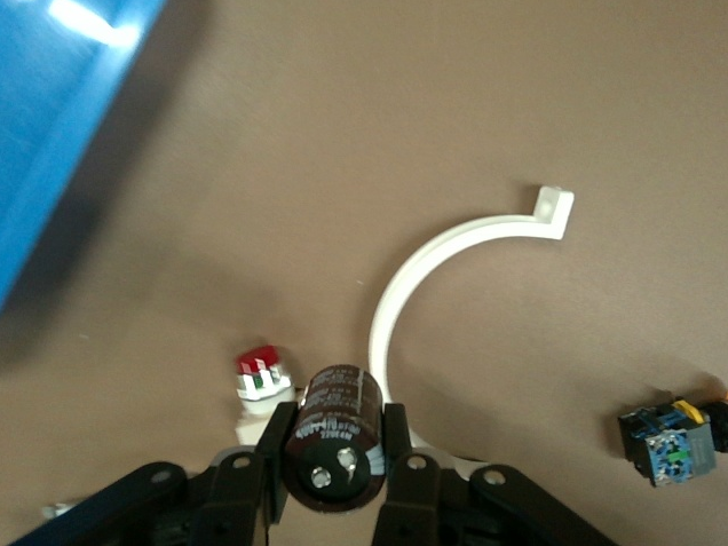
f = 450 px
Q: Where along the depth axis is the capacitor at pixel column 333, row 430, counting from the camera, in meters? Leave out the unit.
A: 0.120
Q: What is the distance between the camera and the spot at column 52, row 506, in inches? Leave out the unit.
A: 10.4
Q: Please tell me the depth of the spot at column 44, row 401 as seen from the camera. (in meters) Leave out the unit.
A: 0.253
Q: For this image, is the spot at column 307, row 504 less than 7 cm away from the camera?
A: no
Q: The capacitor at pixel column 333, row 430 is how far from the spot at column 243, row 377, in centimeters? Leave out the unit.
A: 12.7
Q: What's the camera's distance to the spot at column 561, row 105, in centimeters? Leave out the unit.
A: 24.1
